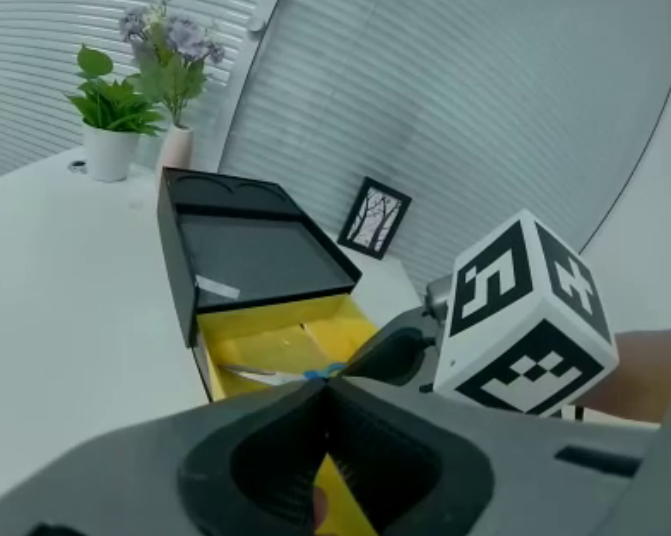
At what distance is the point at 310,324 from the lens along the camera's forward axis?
326 mm

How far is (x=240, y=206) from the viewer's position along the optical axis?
32.7cm

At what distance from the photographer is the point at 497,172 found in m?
0.538

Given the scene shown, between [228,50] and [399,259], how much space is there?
588 millimetres

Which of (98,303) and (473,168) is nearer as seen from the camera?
(98,303)

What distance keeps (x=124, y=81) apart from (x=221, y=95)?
0.583 feet

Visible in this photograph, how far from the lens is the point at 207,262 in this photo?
0.773ft

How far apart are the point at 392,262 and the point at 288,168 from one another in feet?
1.053

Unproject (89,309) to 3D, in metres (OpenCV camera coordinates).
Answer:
(-0.238, 0.044, 0.191)

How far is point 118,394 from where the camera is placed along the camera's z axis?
15.7cm

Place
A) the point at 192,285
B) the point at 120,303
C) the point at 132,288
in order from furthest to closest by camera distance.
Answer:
the point at 132,288 > the point at 120,303 > the point at 192,285

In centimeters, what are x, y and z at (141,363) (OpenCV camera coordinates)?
(-16.9, 8.7, 18.7)

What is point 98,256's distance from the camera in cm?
23.9

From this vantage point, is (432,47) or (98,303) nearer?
(98,303)

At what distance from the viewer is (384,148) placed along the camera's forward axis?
498 mm

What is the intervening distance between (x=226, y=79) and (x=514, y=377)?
1.837 feet

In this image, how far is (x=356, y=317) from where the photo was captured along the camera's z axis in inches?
12.95

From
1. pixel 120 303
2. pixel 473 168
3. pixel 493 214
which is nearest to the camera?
pixel 120 303

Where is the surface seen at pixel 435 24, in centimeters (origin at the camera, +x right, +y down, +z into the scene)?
(20.0, -46.1, 36.2)

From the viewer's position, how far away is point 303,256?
0.331 m

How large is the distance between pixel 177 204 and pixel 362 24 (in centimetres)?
45.2

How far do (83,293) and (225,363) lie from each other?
16.7 centimetres

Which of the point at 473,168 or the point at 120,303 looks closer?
the point at 120,303
